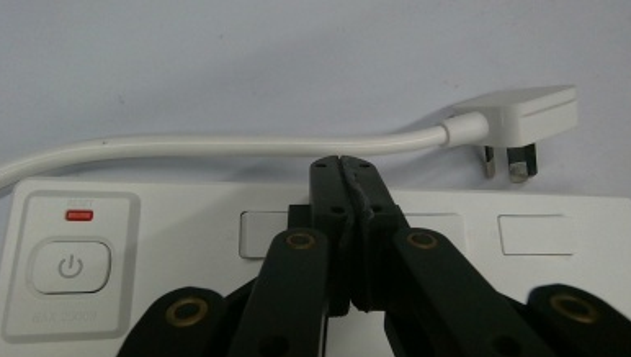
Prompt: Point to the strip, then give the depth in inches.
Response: (172, 225), 4.0 inches

